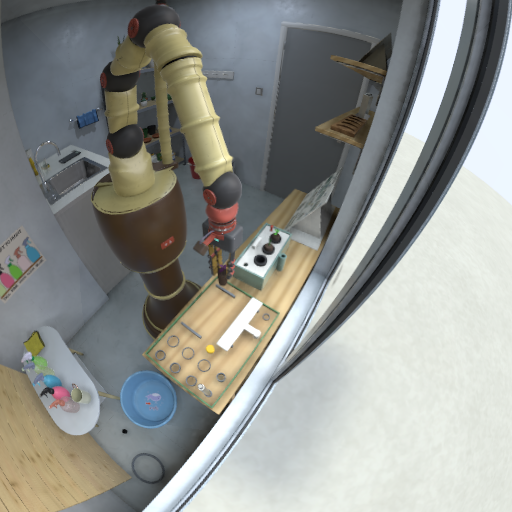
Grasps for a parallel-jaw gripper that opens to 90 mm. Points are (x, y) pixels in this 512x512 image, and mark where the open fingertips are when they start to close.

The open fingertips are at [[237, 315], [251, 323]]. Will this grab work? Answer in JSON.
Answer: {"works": true}

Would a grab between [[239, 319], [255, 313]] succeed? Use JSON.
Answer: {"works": false, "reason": "too_narrow"}

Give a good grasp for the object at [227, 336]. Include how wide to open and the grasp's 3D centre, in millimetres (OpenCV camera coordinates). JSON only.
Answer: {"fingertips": [[233, 313], [256, 323]], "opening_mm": 88, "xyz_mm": [-39, 222, 773]}

